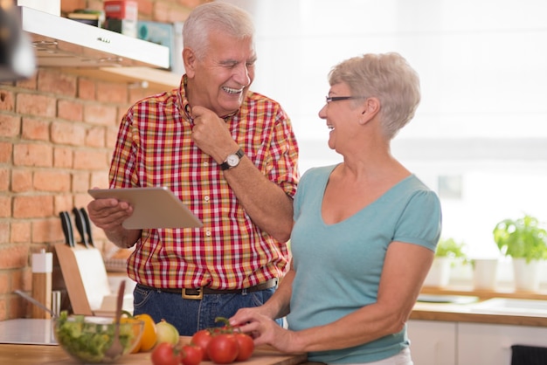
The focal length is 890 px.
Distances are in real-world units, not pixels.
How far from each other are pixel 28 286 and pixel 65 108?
664 mm

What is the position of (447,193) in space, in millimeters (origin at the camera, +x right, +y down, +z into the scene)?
(797, 50, 4078)

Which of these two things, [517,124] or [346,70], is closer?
[346,70]

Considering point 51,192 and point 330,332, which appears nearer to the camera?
point 330,332

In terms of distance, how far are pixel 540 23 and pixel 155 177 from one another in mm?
2085

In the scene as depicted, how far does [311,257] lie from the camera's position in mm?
1990

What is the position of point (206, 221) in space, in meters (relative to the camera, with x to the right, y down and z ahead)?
(-0.17, 0.10, 2.32)

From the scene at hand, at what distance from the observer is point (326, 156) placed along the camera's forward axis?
4.07m

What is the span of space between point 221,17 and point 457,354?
5.22 ft

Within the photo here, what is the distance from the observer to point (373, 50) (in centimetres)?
397

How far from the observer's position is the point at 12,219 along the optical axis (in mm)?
2986

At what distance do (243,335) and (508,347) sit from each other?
155cm

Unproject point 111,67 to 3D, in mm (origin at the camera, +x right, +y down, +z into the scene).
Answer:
(-578, -410, 3180)

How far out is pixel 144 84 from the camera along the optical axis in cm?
354

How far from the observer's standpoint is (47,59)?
9.64 feet

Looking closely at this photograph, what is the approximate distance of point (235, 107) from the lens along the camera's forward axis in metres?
2.32

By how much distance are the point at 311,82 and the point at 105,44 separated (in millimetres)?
1521

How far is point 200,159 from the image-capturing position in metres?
2.36

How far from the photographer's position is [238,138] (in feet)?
7.79

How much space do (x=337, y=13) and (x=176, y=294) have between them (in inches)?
81.8

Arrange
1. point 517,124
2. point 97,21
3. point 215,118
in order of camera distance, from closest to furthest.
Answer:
point 215,118, point 97,21, point 517,124

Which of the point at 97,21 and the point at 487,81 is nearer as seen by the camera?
the point at 97,21

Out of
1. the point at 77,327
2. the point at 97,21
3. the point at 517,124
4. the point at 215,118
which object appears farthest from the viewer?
the point at 517,124
